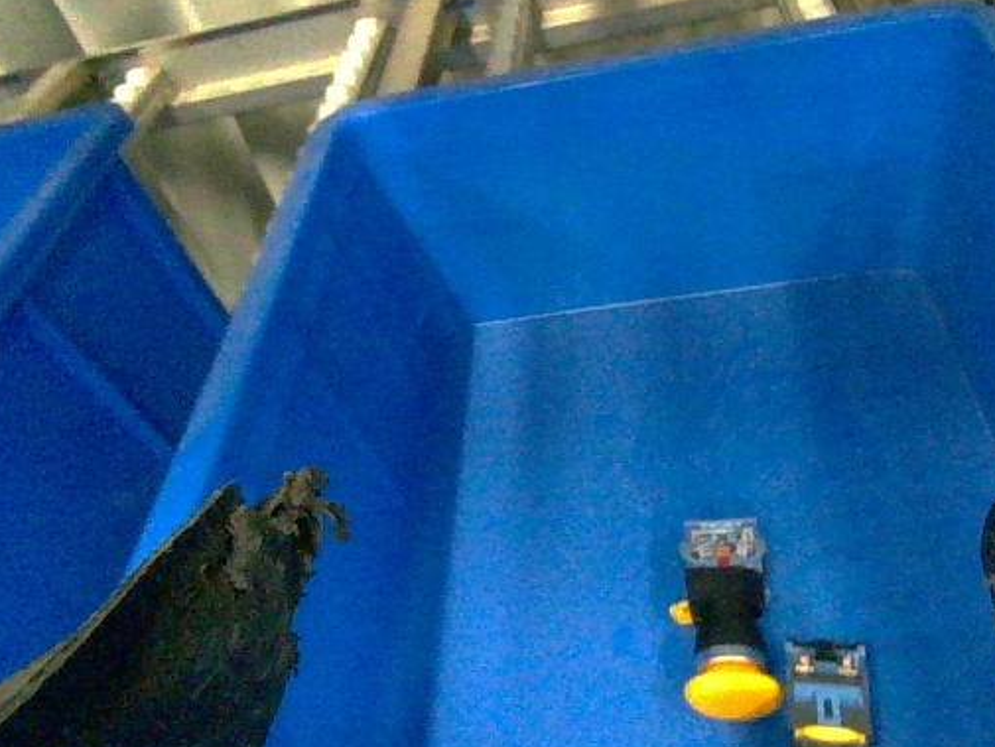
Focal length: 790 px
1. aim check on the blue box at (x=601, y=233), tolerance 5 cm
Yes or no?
no
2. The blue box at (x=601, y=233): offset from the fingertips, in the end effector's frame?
right: 0.4 cm; down: 11.6 cm; forward: 37.0 cm
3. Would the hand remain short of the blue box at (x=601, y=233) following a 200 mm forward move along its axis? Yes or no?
yes
